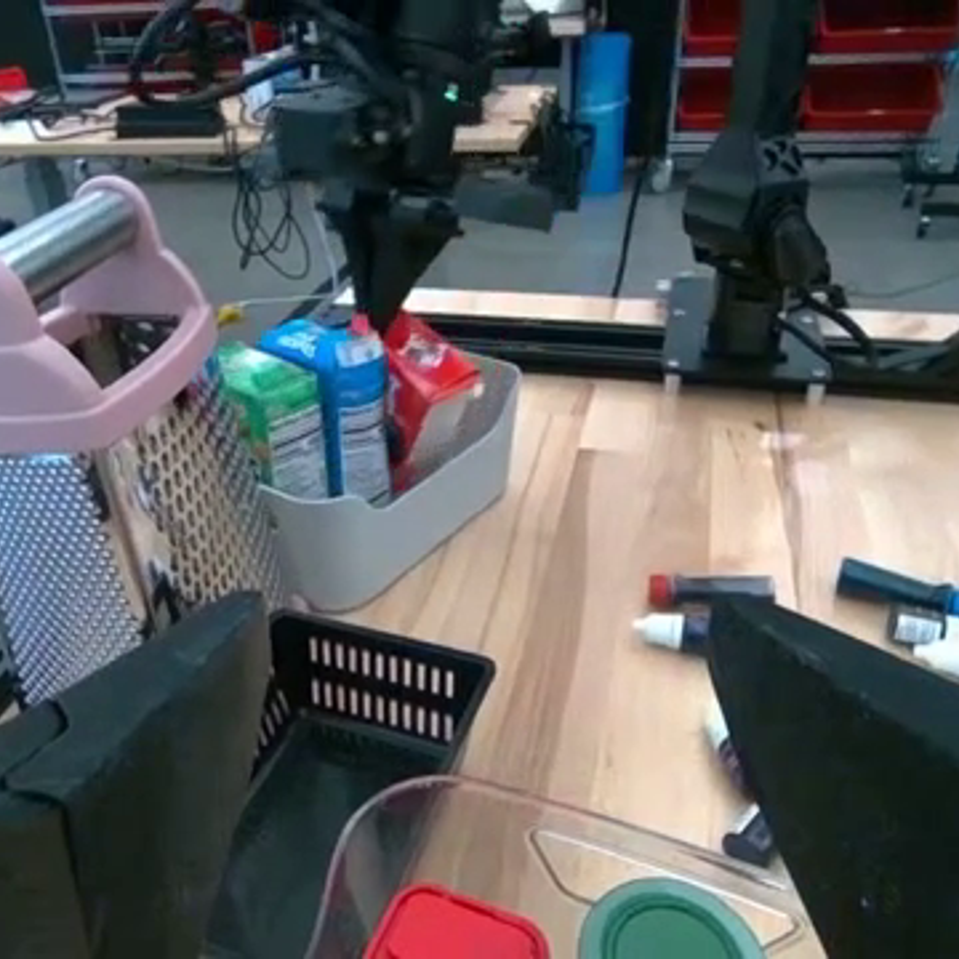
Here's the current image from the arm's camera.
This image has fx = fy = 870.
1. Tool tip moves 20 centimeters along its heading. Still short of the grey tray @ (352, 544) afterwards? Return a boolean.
True
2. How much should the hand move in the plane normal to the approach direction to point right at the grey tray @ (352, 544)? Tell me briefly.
It's 4.6 centimeters to the left and 13.2 centimeters down.
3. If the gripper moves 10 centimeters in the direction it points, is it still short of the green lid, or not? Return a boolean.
False
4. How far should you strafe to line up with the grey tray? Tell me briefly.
4.6 centimeters to the left or so.
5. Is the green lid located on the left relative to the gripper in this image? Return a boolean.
False
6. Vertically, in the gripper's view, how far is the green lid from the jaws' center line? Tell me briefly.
Offset is 12.4 centimeters down.
